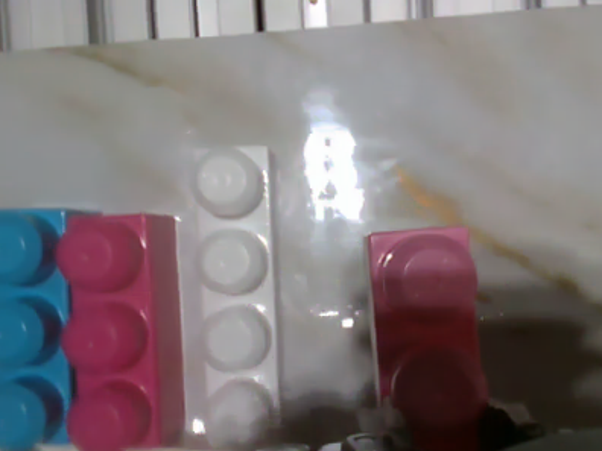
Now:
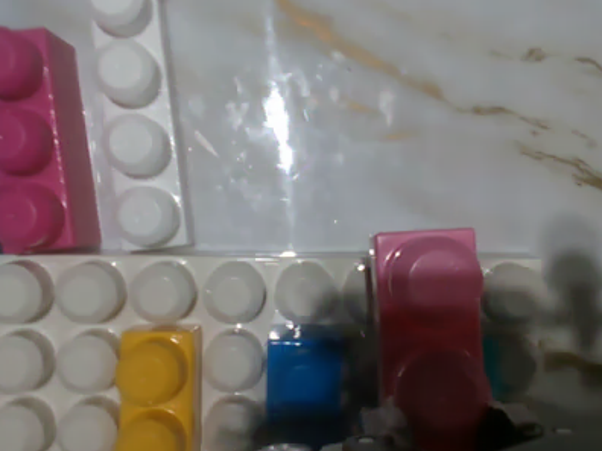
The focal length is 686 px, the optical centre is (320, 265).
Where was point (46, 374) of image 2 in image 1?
out of view
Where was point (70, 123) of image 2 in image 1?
[163, 306]
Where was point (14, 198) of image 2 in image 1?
[98, 407]
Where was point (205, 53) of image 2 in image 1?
[313, 227]
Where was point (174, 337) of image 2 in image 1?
out of view
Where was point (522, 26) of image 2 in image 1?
out of view
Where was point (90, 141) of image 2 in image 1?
[181, 315]
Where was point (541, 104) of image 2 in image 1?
out of view
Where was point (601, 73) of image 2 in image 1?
out of view
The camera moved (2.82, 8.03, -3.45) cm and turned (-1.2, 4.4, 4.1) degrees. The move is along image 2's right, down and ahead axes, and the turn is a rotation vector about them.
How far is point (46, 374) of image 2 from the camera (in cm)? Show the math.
Same point in image 1: out of view, so can't triangulate
Depth by eye ~ 30.9 cm
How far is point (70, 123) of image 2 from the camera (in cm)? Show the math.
Same point in image 1: (163, 306)
Lens distortion: small
With the camera's turn undone = (163, 306) rotated by (1.2, -4.4, -4.1) degrees = (110, 306)
Disparity in y = 306 - 123 = 183 px
Pixels from centre = 306 - 265 = 41 px
Depth = (focal length * move down - pixels from centre * move ahead) / disparity = (686 * 8.03 - 41 * (-3.45)) / 183 = (5508.58 - (-141.45)) / 183 = 5650.03 / 183 = 30.9 cm
